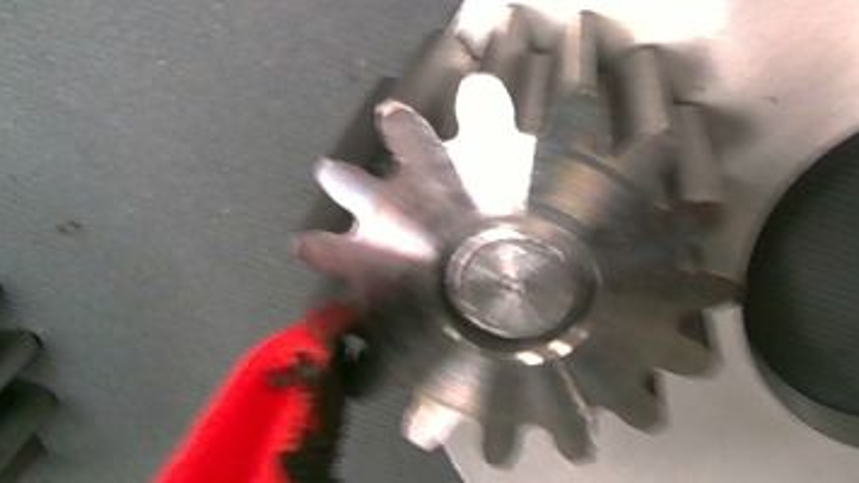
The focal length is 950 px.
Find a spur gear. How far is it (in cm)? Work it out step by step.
Pixel: (522, 262)
Edge pixels: (422, 55), (647, 429)
Size in pixels = √((647 - 422)² + (429 - 55)²) = 436 px
Physical size ≈ 4.3 cm
Depth = focal length × physical size / size in pixels = 950 × 4.3 / 436 = 9.4 cm
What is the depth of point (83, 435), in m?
0.14
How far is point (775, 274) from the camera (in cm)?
12.5
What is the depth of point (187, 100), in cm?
12.3
